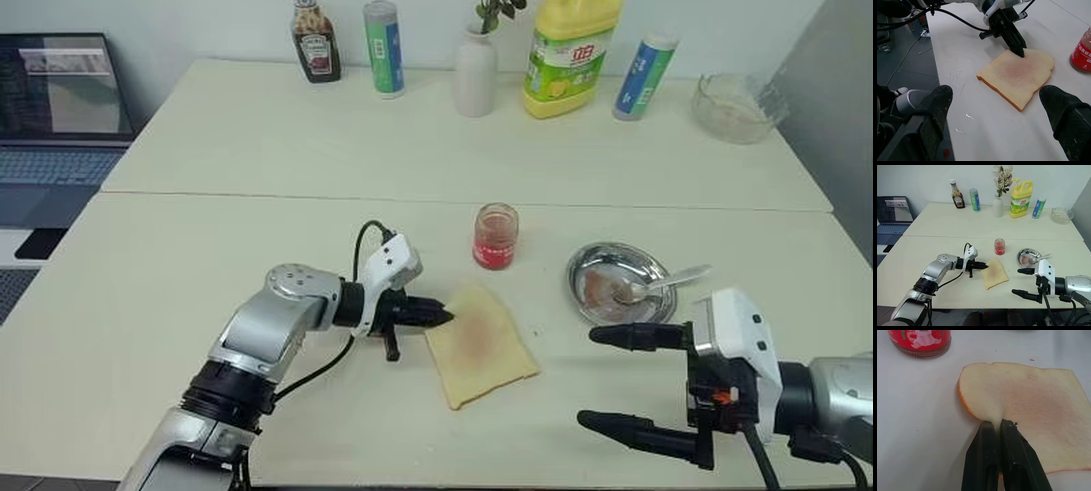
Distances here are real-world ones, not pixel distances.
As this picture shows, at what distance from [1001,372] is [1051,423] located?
62 millimetres

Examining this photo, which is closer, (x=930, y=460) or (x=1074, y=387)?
(x=930, y=460)

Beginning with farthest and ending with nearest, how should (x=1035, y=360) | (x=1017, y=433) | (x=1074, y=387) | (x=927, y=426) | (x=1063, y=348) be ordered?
(x=1063, y=348), (x=1035, y=360), (x=1074, y=387), (x=927, y=426), (x=1017, y=433)

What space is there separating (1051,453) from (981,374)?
0.08 meters

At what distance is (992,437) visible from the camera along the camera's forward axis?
7.3cm

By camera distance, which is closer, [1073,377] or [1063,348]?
[1073,377]

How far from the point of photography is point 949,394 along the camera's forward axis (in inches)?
4.38

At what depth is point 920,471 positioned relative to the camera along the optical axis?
0.08 metres

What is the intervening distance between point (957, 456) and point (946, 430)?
2.1cm

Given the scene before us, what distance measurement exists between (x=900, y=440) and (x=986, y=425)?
0.198 feet

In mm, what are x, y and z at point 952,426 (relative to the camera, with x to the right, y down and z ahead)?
(-23, 11, 99)

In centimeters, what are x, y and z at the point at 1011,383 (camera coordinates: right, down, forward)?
(2.5, -2.5, 11.8)

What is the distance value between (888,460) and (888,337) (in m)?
0.13

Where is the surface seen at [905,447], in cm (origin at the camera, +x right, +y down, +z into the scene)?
(-5.3, 2.4, 8.9)

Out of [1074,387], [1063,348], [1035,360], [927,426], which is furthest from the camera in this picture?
[1063,348]

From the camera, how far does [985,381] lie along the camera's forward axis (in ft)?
0.36

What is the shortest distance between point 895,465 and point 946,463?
1.23 inches

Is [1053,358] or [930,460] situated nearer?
[930,460]

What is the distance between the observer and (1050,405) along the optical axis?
0.12 meters

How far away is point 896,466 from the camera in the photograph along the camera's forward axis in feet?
0.27

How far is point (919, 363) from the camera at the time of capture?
12.8 centimetres

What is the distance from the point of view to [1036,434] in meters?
0.10

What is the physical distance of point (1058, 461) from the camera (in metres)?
0.09
